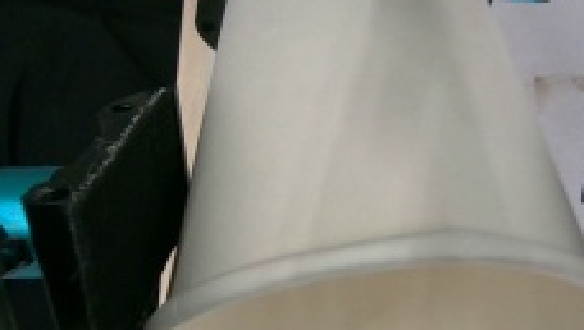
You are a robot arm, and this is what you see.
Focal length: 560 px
| point (x=551, y=90) distance from viewpoint | 8.7 inches |
| point (x=426, y=213) distance from viewpoint | 2.7 inches |
| the white paper cup located at (x=377, y=152) distance from viewpoint | 3.0 inches |
| point (x=303, y=251) distance from viewpoint | 2.8 inches |
| point (x=449, y=144) distance from viewpoint | 3.0 inches |
| point (x=290, y=244) distance from viewpoint | 2.8 inches |
